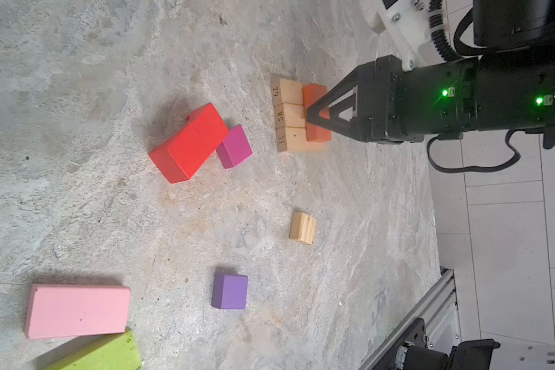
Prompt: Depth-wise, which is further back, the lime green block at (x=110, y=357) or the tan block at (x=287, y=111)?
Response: the tan block

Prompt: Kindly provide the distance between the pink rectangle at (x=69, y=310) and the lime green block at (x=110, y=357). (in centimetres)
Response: ~4 centimetres

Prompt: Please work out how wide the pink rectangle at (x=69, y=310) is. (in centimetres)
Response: ~3 centimetres

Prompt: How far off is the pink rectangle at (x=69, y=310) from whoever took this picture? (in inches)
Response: ~8 inches

